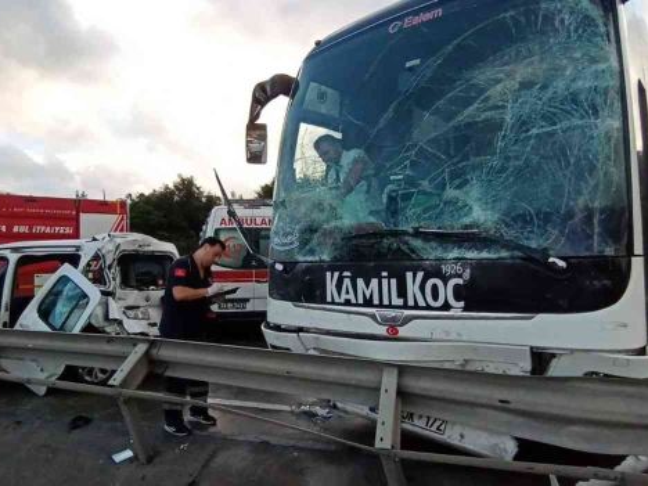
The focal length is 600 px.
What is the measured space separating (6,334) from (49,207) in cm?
942

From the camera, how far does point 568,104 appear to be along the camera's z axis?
3070 millimetres

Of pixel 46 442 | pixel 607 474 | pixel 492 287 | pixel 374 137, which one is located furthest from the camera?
pixel 46 442

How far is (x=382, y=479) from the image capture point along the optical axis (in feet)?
11.9

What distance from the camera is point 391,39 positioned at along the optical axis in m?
3.75

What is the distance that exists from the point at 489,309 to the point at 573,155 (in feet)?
2.82

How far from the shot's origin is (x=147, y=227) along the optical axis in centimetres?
3198

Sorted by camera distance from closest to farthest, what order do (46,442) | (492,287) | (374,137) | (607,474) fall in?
(607,474), (492,287), (374,137), (46,442)

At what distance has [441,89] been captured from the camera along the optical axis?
11.3 ft

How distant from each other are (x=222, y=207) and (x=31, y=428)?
6023mm

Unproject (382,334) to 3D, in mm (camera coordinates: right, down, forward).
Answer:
(325, 506, 3350)

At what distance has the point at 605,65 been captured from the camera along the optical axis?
9.95 feet

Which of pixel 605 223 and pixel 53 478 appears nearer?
pixel 605 223

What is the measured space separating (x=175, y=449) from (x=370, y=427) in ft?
5.06

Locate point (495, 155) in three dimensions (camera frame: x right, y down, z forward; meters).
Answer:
(0.89, -0.46, 3.18)

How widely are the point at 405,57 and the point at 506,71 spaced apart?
65 cm

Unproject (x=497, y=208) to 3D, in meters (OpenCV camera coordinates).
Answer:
(0.89, -0.18, 3.10)

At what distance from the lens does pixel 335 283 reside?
11.8ft

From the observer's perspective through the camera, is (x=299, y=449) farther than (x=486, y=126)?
Yes

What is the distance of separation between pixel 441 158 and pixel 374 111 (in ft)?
1.91

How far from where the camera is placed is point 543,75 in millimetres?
3154

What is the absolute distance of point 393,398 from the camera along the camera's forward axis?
116 inches

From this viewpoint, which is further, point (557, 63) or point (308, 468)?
point (308, 468)
